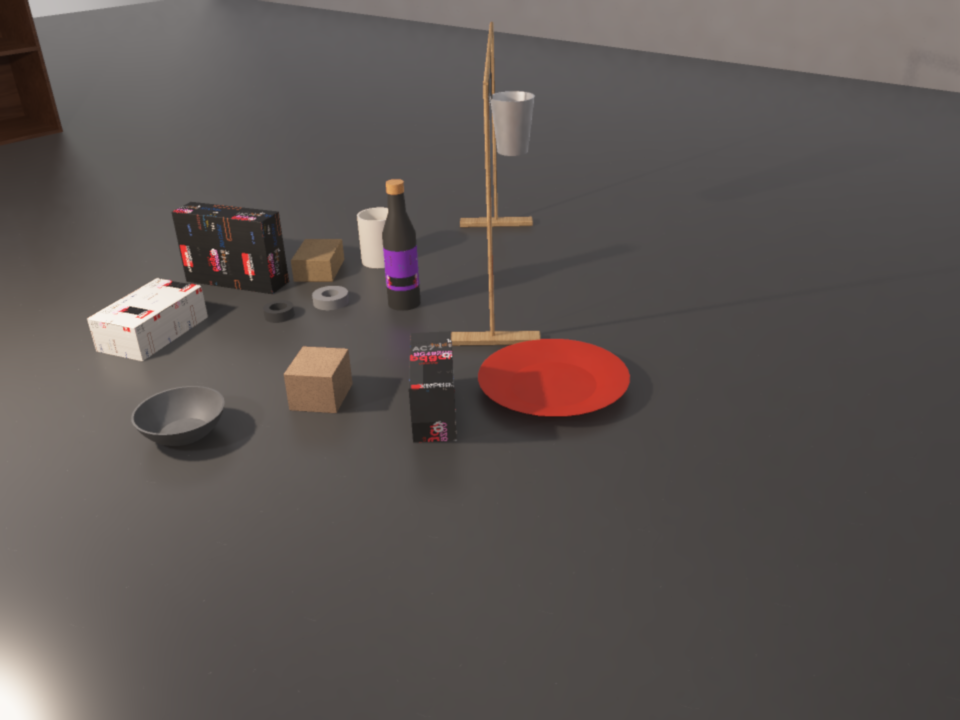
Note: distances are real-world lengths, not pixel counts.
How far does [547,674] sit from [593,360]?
61.5 cm

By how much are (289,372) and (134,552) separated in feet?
1.127

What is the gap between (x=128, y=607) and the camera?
970 mm

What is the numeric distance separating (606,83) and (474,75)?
0.514 metres

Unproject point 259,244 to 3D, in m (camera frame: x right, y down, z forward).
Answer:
(-0.408, -0.214, 1.623)

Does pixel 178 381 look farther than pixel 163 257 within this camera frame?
No

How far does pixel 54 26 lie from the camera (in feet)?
15.478

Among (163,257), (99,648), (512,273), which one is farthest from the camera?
(163,257)

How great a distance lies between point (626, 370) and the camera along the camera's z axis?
134.3 centimetres

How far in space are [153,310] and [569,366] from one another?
704mm

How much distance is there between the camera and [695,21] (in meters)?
3.415

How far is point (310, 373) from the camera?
50.36 inches

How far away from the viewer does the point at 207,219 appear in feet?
5.377

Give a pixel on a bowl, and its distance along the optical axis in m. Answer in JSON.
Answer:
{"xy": [179, 415], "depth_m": 1.293}

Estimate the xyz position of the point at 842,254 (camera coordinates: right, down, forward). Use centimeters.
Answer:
(72.3, -21.0, 175.0)

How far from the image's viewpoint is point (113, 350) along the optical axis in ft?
4.831

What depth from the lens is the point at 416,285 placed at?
158.3cm

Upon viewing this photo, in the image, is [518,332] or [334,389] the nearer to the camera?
[334,389]
